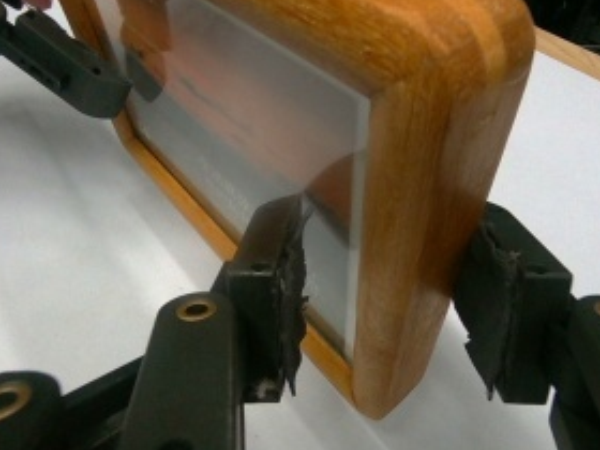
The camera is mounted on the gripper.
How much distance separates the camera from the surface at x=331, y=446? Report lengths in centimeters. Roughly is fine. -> 16 centimeters from the camera.
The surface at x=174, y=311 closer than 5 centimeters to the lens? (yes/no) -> no
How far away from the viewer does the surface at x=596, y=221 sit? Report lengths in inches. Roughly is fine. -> Depth: 9 inches.
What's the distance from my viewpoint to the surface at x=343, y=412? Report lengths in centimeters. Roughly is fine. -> 16 centimeters.
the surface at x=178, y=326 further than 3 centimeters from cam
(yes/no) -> yes
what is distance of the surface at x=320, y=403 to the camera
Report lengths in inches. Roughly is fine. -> Maybe 7 inches.
